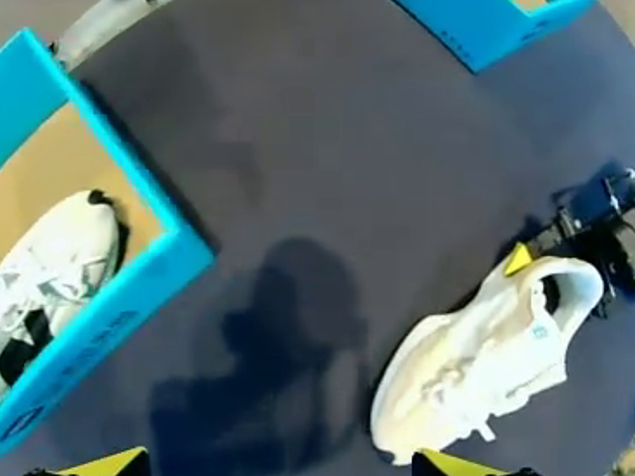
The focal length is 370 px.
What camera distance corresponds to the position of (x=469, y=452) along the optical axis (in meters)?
0.354

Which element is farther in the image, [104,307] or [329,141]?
[329,141]

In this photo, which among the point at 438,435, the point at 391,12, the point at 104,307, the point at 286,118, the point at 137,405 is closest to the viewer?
the point at 104,307

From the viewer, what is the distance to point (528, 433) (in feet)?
1.205

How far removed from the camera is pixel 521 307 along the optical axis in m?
0.288

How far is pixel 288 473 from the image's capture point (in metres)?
0.327

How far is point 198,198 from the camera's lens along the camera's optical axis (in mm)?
362

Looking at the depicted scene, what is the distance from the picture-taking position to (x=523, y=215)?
1.342 feet

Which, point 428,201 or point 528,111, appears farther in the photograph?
point 528,111

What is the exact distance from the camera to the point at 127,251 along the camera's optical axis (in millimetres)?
339

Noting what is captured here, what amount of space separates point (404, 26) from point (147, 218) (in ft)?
1.335

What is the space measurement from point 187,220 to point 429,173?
266 mm

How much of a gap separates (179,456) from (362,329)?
0.239 metres

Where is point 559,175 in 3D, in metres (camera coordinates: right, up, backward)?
(0.338, 0.106, -0.430)

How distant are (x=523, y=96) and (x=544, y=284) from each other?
276mm

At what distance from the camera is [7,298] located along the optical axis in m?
0.233

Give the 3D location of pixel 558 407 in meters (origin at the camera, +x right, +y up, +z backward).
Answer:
(0.335, -0.205, -0.378)

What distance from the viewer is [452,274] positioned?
38.3 centimetres

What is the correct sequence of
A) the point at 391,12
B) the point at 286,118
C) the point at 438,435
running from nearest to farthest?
the point at 438,435
the point at 286,118
the point at 391,12

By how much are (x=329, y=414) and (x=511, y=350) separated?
0.193 metres

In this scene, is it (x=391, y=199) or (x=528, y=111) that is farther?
(x=528, y=111)

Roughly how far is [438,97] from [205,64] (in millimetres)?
279

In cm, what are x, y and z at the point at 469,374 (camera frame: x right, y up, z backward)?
(13.4, -11.1, -28.0)
